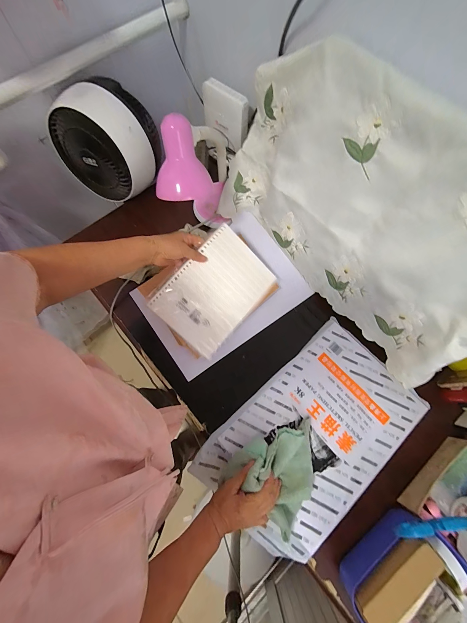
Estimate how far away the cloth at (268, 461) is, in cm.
47.6
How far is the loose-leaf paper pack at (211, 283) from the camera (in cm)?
57.3
